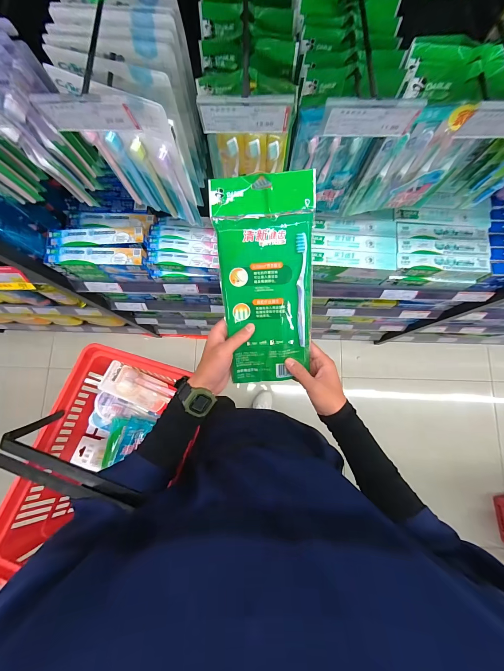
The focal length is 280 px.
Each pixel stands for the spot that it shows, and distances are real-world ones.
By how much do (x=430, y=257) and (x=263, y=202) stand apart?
1.690 feet

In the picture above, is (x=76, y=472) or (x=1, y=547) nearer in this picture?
(x=76, y=472)

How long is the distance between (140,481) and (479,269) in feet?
2.746

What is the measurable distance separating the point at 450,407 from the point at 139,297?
1.662 metres

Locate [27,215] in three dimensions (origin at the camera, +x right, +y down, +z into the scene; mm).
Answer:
(-519, -279, 640)

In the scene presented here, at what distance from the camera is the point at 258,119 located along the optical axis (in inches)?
12.14

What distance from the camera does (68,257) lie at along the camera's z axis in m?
0.654

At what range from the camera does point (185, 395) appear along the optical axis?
39.5 centimetres

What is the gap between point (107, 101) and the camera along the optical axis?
0.956 feet

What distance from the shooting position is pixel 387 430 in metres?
1.712

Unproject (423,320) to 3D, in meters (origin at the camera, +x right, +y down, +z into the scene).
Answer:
(0.641, -0.055, 1.032)

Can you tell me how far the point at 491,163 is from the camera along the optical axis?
17.97 inches

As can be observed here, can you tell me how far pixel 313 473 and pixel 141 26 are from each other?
2.003ft

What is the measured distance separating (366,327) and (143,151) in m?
1.044

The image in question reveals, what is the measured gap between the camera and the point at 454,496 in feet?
4.980

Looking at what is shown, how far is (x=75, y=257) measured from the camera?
657 millimetres

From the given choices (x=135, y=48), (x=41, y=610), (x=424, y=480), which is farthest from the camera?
(x=424, y=480)

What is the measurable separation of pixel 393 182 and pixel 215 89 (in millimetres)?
350

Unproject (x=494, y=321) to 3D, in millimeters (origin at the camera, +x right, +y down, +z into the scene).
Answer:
(919, -51, 1047)

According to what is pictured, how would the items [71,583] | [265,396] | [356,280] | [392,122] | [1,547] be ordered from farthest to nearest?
1. [265,396]
2. [356,280]
3. [1,547]
4. [392,122]
5. [71,583]

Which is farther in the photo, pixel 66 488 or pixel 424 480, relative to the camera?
pixel 424 480

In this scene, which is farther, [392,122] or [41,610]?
[392,122]

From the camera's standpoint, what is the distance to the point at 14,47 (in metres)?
0.365
